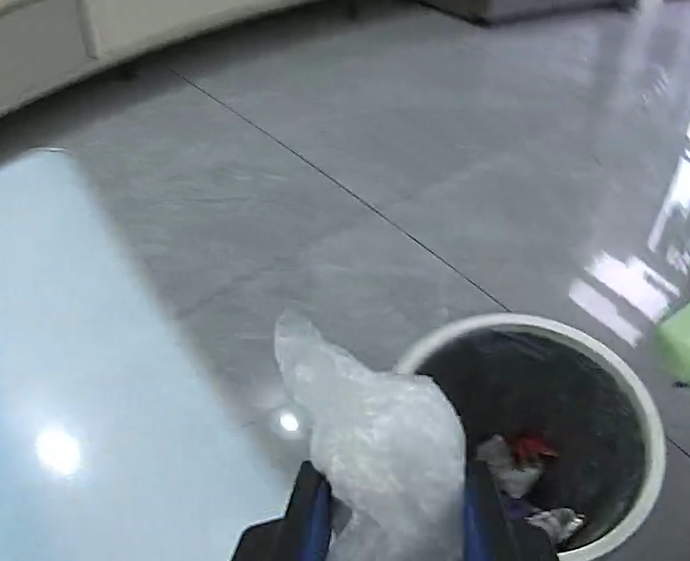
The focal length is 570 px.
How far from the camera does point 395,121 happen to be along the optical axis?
1.305 meters

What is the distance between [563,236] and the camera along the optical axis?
39.51 inches

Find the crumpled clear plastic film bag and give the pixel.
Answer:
(377,511)

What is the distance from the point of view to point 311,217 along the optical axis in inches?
41.27

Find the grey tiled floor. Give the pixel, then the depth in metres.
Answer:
[405, 188], 1.113 metres

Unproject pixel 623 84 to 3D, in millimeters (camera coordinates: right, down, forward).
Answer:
(847, -627, 1538)

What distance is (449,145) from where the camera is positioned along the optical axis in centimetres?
122.7

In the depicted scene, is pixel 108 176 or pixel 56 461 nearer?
pixel 56 461

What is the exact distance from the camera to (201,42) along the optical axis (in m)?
1.706

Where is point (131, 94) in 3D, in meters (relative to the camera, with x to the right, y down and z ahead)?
(-0.610, -0.532, 1.476)

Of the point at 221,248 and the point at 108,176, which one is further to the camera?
the point at 108,176

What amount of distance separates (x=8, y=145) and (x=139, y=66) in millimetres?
486

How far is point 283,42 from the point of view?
5.513ft

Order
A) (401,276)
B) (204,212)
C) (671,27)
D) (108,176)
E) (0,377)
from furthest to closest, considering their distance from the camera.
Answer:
(671,27) > (108,176) > (204,212) > (401,276) > (0,377)

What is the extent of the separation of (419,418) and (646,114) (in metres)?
1.610

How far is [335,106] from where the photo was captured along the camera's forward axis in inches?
53.76

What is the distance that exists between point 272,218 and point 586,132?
812 millimetres

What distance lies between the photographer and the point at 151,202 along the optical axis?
1.106m

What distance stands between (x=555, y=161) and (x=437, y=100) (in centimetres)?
36.3
